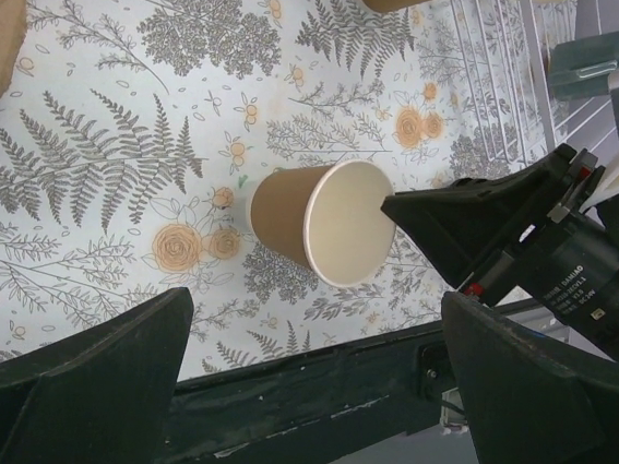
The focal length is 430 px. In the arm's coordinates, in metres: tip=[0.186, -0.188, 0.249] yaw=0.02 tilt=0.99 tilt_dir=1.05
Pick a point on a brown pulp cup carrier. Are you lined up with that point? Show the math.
Brown pulp cup carrier: at (1, 0)
Going straight down, the gripper lands at: (135, 253)
Gap right in the picture: about -0.079 m
Gap up in the picture: about 0.138 m
Picture right, in the arm's axes = (cos(yaw), sin(yaw)) = (cos(0.02), sin(0.02)) = (1.000, 0.020)
Picture up, in the arm's axes = (-sin(yaw), cos(yaw)) = (-0.020, 1.000)
Move = gap right * picture right + gap up * picture up = -0.079 * (1.000, 0.020) + 0.138 * (-0.020, 1.000) = (-0.082, 0.136) m
New position = tip + move = (0.186, -0.188) + (-0.082, 0.136) = (0.104, -0.052) m
Length of the move = sqrt((-0.082)^2 + 0.136^2) = 0.159 m
Lined up (within 0.02 m)? 0.159 >= 0.02, so no
